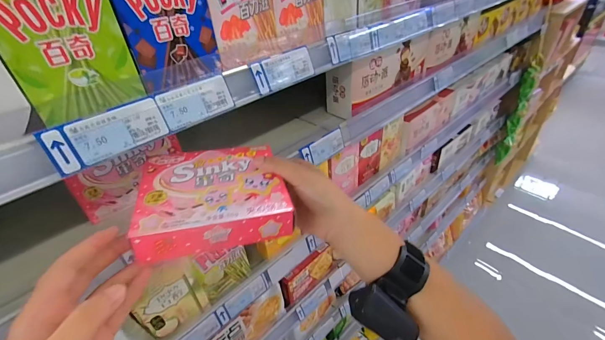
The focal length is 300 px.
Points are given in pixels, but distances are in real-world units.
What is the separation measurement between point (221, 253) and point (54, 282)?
0.280 m

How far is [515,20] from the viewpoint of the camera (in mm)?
999

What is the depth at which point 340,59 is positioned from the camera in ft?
1.425

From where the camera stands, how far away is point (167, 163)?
0.315 meters

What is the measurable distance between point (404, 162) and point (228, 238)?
62.8 centimetres

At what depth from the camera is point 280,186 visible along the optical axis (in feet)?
0.965

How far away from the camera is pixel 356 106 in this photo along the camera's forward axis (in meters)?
0.561

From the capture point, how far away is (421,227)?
117.9 cm

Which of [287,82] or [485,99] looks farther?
[485,99]

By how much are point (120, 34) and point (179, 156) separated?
0.412 feet

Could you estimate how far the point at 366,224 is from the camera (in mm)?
298

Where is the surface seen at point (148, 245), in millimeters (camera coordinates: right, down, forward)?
(-126, 62, 244)

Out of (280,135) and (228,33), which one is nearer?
(228,33)

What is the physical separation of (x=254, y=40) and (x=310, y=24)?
9.5 cm

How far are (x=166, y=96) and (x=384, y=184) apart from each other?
22.36 inches

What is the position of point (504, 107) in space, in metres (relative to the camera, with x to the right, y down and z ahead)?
(0.928, -0.288, 1.365)

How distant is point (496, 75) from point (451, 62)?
0.477 metres

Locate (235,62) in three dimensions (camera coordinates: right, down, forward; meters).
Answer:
(-0.077, -0.124, 0.341)

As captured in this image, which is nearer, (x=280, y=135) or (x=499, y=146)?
(x=280, y=135)

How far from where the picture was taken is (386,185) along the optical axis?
74.1cm

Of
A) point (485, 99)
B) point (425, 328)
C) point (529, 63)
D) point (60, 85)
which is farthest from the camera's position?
point (529, 63)

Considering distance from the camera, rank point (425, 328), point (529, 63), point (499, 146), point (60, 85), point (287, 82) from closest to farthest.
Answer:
1. point (60, 85)
2. point (425, 328)
3. point (287, 82)
4. point (529, 63)
5. point (499, 146)

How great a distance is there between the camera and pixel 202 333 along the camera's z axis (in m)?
0.474
